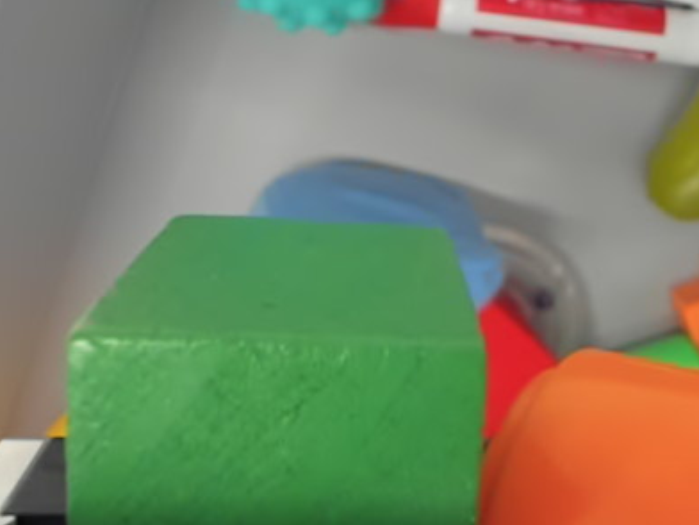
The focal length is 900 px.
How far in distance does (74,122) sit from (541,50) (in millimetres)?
163

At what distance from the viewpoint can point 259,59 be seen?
324 millimetres

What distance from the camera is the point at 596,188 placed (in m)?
0.336

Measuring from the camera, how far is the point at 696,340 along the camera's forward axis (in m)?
0.332

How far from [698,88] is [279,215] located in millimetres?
160

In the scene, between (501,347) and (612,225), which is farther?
(612,225)

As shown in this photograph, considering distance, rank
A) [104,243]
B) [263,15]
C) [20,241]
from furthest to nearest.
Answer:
[104,243] > [263,15] > [20,241]

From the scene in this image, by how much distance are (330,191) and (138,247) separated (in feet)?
0.309

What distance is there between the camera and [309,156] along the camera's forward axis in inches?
13.22

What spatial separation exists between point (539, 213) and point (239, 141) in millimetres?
116

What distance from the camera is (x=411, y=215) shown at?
30.8 centimetres

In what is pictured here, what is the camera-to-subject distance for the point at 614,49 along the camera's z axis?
0.303 m

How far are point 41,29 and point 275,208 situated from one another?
8.5 cm

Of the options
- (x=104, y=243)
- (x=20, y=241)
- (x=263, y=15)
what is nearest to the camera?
(x=20, y=241)

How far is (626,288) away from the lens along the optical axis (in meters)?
0.348

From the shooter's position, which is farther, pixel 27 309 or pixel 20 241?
pixel 27 309

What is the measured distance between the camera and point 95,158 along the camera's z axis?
33.3 centimetres

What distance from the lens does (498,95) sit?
326 millimetres

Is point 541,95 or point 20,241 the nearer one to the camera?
point 20,241

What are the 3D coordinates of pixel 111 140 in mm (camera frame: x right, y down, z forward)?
(-86, -45, 333)

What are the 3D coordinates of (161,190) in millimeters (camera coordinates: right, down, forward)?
(-70, -27, 341)

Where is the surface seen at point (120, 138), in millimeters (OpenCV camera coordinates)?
(-83, -45, 333)
